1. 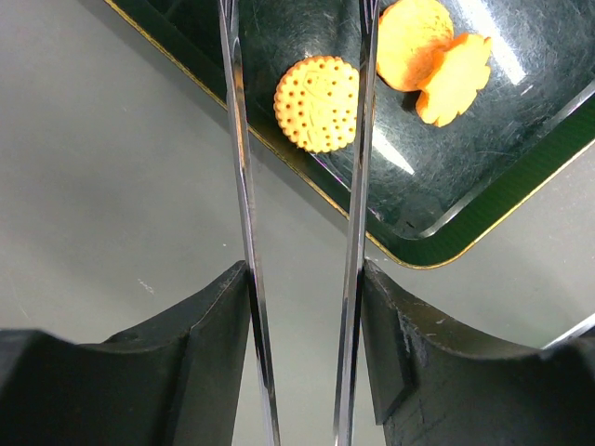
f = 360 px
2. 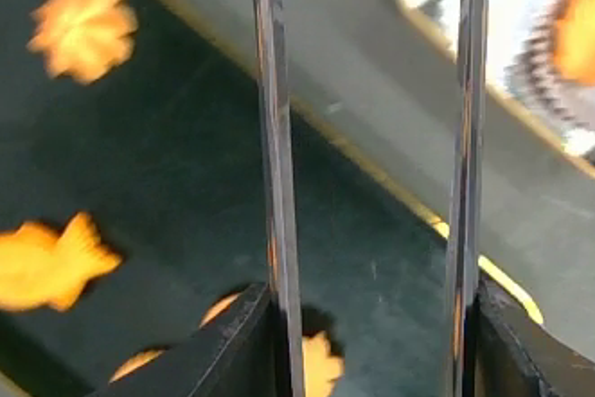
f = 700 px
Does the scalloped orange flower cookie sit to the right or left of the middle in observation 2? left
